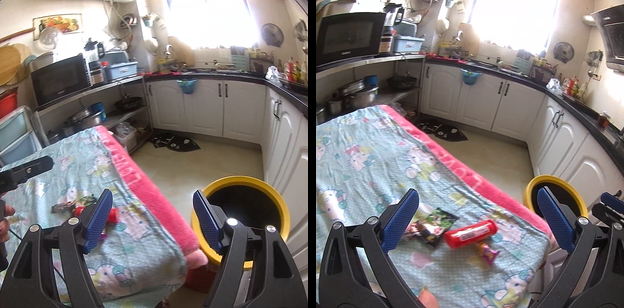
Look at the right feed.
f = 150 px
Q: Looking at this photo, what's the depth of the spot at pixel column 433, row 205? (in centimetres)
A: 27 centimetres.
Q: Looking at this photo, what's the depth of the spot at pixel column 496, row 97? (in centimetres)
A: 134 centimetres.
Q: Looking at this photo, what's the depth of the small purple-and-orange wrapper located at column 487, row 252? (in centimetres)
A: 20 centimetres.
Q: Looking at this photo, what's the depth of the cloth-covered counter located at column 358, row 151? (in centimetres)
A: 32 centimetres.
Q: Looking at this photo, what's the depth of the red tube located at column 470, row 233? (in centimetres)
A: 21 centimetres.
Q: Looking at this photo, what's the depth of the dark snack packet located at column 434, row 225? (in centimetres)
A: 23 centimetres.
